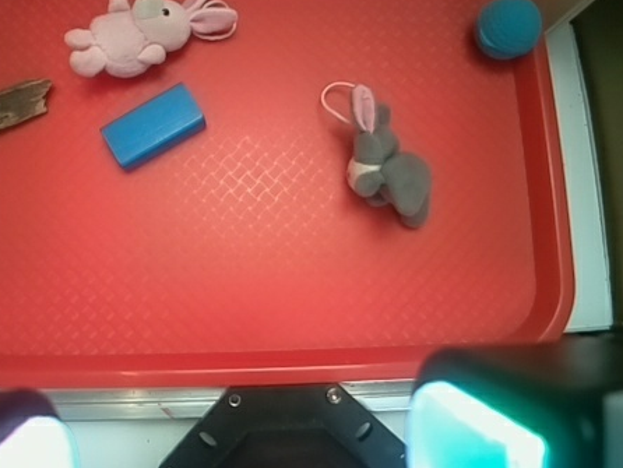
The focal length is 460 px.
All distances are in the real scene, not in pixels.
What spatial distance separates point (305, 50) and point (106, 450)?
0.31m

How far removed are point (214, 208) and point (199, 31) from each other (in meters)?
0.13

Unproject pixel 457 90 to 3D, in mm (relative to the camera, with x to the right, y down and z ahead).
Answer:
(106, -104, 349)

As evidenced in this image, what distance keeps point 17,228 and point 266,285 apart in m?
0.17

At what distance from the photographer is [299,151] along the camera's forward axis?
32.5cm

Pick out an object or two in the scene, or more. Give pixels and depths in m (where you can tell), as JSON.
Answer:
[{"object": "pink plush rabbit", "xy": [140, 30], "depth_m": 0.300}, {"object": "grey plush rabbit", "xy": [390, 165]}, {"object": "blue rectangular block", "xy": [152, 123], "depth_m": 0.301}, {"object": "blue ball", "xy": [506, 24]}]

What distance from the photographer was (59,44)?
0.31 metres

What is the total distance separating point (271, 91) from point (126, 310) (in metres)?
0.18

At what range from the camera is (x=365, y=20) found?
0.35 m

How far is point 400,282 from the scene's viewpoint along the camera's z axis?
0.32 m

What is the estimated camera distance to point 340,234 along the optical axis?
322 millimetres

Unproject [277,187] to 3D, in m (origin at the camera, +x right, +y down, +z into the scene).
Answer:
(-0.023, -0.032, 0.319)

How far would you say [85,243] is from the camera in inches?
11.59

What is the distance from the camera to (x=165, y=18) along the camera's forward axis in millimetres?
303

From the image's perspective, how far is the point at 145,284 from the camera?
0.30m
